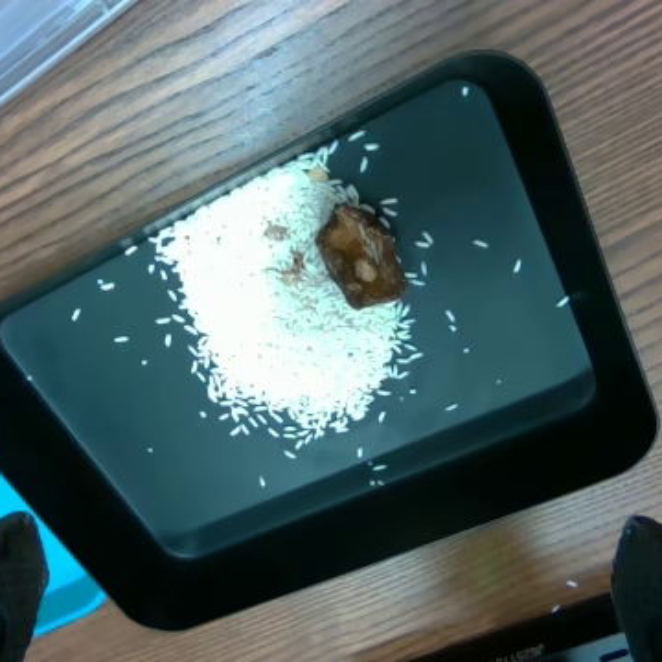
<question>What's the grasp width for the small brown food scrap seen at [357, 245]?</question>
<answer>approx. 29 mm</answer>
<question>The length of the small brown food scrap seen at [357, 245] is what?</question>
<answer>approx. 44 mm</answer>
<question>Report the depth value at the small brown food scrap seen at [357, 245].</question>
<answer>approx. 239 mm</answer>
